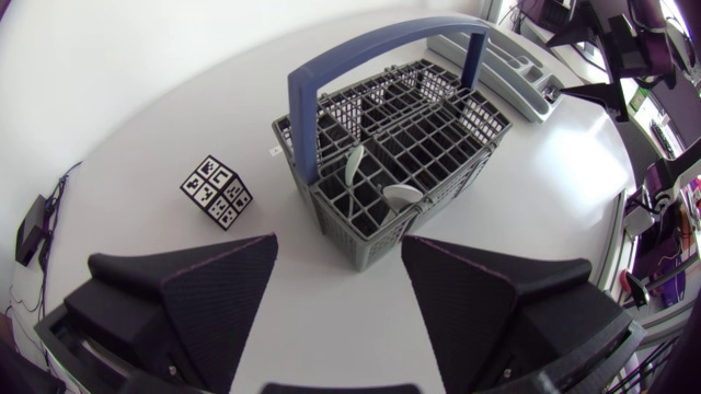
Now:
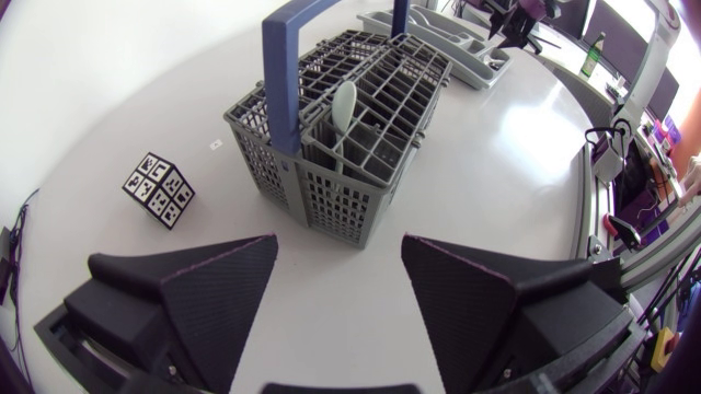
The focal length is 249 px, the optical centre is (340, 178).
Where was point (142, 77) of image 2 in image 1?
[198, 64]
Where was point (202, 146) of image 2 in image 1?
[261, 149]
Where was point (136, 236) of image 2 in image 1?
[188, 231]
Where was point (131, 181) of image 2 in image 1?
[190, 182]
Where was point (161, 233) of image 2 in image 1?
[216, 233]
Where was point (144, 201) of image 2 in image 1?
[203, 206]
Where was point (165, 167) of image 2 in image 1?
[227, 175]
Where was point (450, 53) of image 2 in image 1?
[509, 80]
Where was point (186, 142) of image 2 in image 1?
[245, 143]
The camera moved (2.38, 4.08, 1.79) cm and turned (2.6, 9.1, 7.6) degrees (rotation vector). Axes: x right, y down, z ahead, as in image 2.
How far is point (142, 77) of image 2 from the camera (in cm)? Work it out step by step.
In image 1: (198, 64)
Lens distortion: too large to triangulate
Estimated depth ≈ 44.4 cm
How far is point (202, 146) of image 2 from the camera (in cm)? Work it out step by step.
In image 1: (261, 149)
Lens distortion: too large to triangulate
Estimated depth ≈ 32.9 cm
